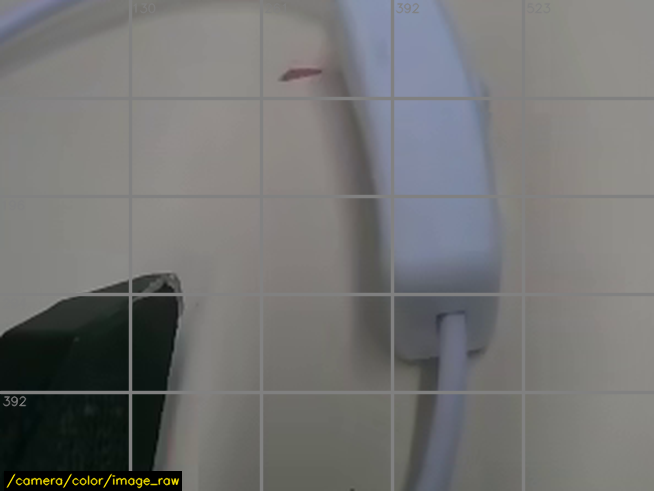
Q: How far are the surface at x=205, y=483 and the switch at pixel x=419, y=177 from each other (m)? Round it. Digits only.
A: 0.05
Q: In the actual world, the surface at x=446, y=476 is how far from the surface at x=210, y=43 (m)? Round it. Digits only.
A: 0.08
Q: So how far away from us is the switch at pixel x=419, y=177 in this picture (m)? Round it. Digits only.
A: 0.10
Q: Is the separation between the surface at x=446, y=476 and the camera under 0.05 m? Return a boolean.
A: false
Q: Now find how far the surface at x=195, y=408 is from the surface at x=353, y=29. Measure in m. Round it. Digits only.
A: 0.05
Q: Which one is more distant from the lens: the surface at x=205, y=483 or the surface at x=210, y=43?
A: surface at x=210, y=43
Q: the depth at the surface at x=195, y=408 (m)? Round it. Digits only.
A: 0.12
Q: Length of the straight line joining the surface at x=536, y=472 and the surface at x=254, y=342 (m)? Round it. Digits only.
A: 0.04
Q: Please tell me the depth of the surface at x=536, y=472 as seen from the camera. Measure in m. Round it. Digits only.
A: 0.11
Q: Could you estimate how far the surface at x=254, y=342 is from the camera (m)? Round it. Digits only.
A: 0.12
